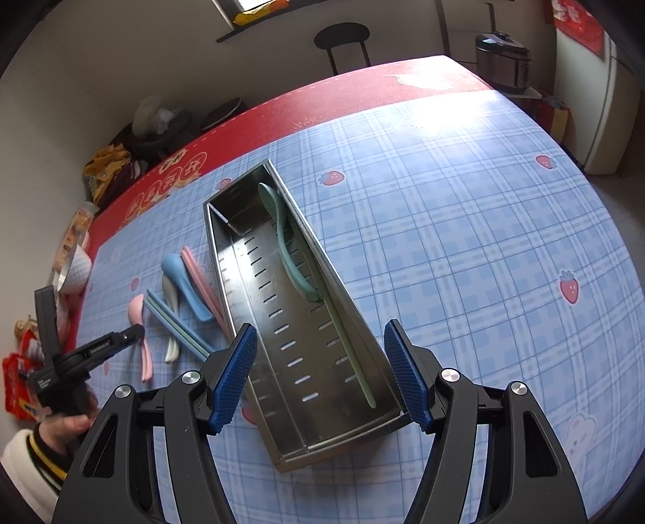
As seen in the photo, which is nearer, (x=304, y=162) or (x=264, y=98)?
(x=304, y=162)

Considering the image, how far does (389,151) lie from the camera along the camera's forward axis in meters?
0.261

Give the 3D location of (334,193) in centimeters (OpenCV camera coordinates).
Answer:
(1.8, -8.0, 25.9)

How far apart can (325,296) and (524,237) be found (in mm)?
189

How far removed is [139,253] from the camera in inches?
14.49

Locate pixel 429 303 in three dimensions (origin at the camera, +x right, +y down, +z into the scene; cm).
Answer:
(8.6, 2.7, 17.7)

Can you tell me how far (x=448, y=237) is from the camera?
193 millimetres

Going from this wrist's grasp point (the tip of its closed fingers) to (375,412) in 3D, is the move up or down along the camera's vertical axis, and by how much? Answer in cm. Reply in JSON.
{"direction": "down", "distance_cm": 6.7}

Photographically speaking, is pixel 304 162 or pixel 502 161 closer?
pixel 502 161

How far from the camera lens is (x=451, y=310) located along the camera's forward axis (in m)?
0.168

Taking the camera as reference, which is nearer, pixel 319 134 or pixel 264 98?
pixel 319 134

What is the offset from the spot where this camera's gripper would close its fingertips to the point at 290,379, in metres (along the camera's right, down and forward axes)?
(-0.024, 0.054, 0.058)

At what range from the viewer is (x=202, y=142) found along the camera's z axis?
0.482m

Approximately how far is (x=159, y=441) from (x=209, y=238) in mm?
252

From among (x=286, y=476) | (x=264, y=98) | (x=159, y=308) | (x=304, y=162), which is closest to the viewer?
(x=286, y=476)

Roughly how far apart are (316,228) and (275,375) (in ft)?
0.470

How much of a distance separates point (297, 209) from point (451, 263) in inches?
5.39

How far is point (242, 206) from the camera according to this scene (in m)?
0.294

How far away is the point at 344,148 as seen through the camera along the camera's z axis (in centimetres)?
28.9

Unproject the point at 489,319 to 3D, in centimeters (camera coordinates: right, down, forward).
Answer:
(12.9, 3.9, 15.3)

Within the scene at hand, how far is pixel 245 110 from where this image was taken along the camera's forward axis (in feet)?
3.156

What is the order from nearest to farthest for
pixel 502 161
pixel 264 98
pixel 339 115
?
pixel 502 161 < pixel 339 115 < pixel 264 98

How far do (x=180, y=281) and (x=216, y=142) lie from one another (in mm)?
338

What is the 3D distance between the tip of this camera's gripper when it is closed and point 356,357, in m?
0.061

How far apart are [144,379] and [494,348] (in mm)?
352

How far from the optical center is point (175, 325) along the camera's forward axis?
0.797ft

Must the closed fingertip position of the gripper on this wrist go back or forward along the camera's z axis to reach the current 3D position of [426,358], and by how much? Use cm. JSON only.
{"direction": "back", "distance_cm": 4.4}
